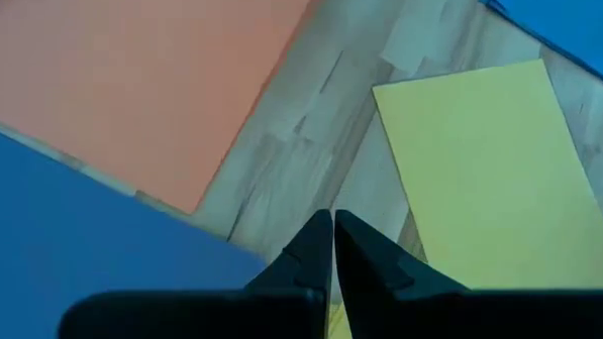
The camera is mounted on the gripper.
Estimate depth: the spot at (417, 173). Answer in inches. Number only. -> 12.6
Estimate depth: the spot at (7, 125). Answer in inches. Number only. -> 9.8
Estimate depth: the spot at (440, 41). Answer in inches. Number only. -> 14.3
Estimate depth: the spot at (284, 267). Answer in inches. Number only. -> 2.6
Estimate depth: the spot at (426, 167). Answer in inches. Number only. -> 12.7
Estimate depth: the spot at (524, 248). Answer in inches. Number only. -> 12.9
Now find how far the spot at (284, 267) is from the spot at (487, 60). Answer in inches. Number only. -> 15.9
